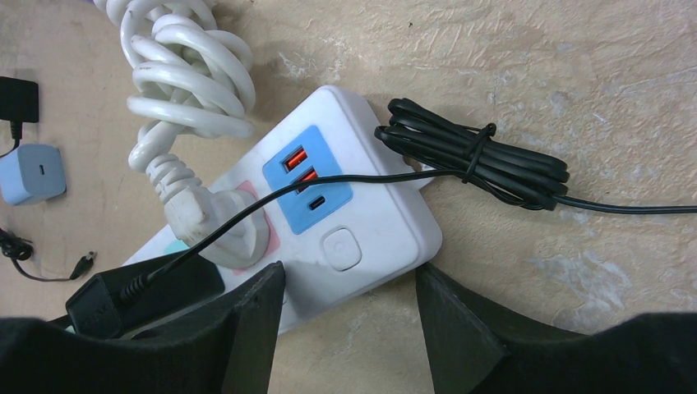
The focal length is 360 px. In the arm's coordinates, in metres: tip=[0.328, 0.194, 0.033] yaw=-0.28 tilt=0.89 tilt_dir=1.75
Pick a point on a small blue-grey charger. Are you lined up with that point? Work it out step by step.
Small blue-grey charger: at (32, 176)
Going straight down, the gripper lands at: (350, 265)
Error right in the picture ~ -0.280 m
Error up in the picture ~ 0.042 m
Picture right, in the arm's axes = (cos(yaw), sin(yaw)) = (cos(-0.28), sin(-0.28)) = (0.961, -0.276)
Picture up, in the arm's axes = (-sin(yaw), cos(yaw)) = (0.276, 0.961)
Move = error right * picture right + error up * picture up = -0.280 * (0.961, -0.276) + 0.042 * (0.276, 0.961) = (-0.257, 0.118) m
New position = tip + move = (0.328, 0.194) + (-0.257, 0.118) = (0.071, 0.312) m
Length of the move = sqrt((-0.257)**2 + 0.118**2) = 0.283 m
Lined up (within 0.02 m)? 0.283 >= 0.02, so no
